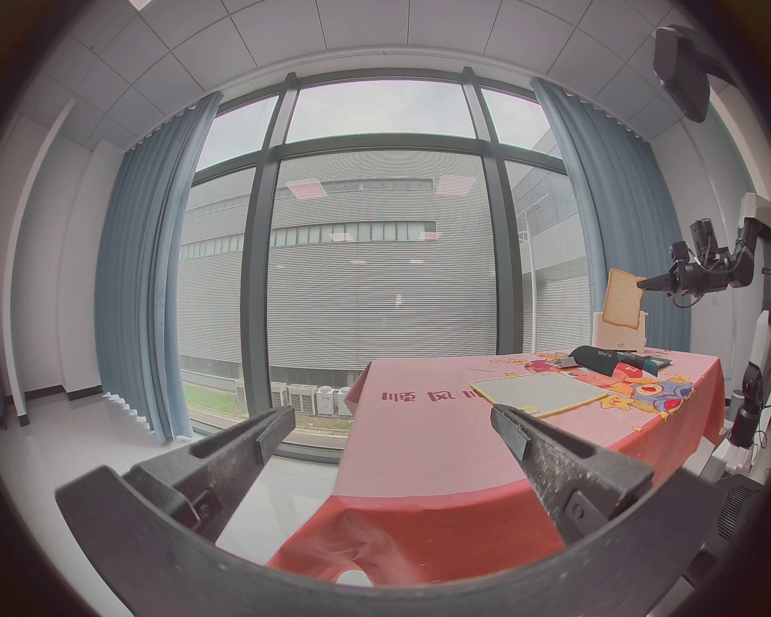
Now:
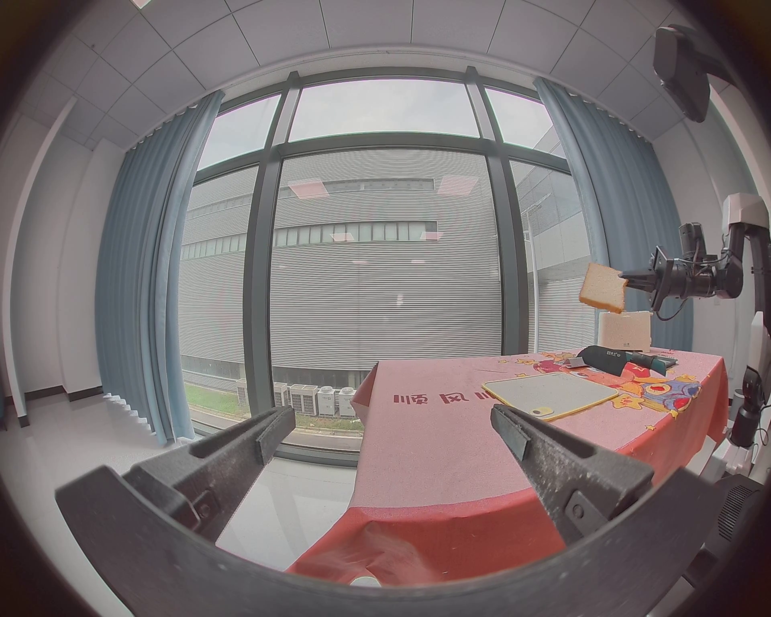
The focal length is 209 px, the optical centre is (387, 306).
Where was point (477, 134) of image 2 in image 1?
[473, 135]
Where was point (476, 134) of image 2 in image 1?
[473, 135]
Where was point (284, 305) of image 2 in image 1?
[281, 304]
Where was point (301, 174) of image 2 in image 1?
[299, 175]
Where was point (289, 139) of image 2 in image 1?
[287, 140]
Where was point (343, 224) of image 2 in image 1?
[342, 224]
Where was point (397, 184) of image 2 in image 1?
[394, 184]
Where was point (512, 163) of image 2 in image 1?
[508, 164]
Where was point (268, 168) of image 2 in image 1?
[266, 168]
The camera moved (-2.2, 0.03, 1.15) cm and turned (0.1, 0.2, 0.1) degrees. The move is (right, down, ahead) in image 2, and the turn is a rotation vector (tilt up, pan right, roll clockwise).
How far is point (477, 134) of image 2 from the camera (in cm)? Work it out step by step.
In image 1: (473, 135)
Lens distortion: too large to triangulate
Estimated depth ≈ 117.4 cm
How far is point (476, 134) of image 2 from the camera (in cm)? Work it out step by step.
In image 1: (473, 135)
Lens distortion: too large to triangulate
Estimated depth ≈ 117.4 cm
